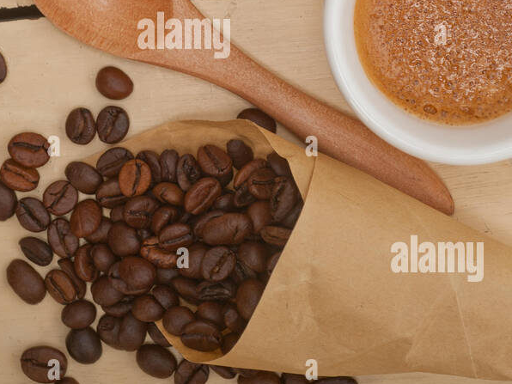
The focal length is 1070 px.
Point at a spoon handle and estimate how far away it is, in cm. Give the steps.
Location: (332, 131)
Edges: (224, 65), (454, 204)
Size in the image = sqrt((454 - 224)^2 + (204 - 65)^2) = 269 px
Actual size ≈ 7.4 cm
Depth = focal length * actual size / size in the image = 1070 * 7.4 / 269 = 29.4 cm
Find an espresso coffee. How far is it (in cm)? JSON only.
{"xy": [459, 22], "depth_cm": 27.5}
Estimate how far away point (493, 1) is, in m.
0.274
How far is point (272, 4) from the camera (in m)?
0.303
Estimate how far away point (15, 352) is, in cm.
31.4
